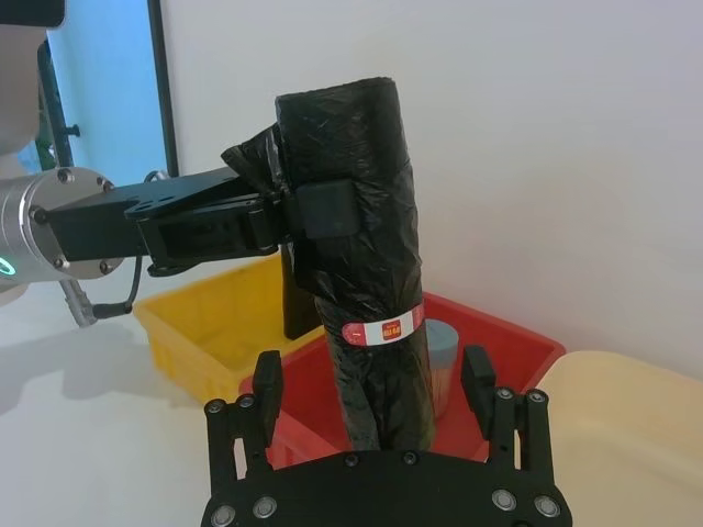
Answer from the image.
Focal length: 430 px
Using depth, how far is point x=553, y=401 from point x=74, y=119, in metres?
1.538
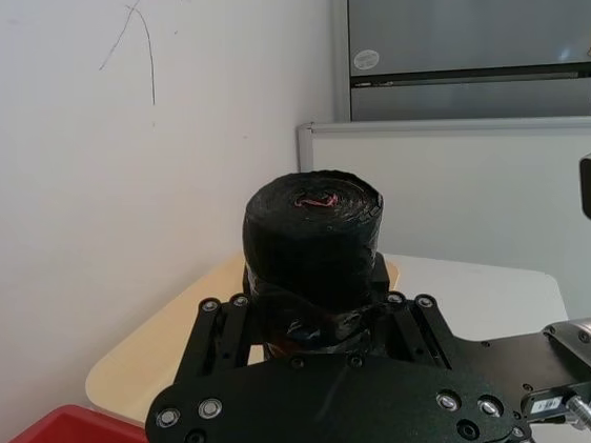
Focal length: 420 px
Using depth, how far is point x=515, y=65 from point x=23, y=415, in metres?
1.219
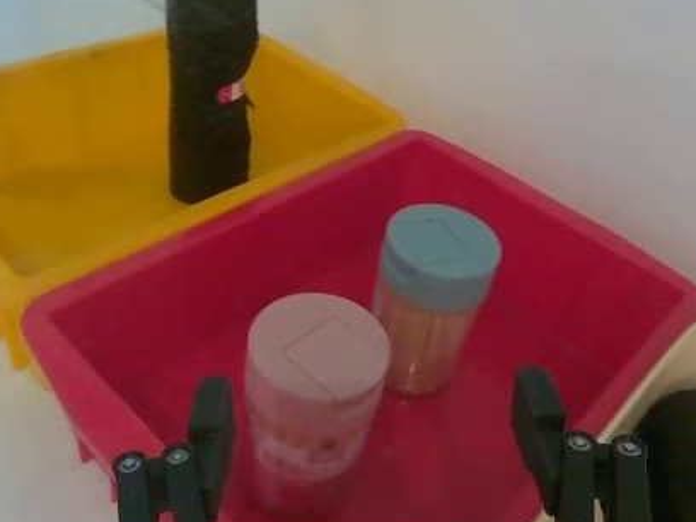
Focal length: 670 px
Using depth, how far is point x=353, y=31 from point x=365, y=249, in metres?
0.175
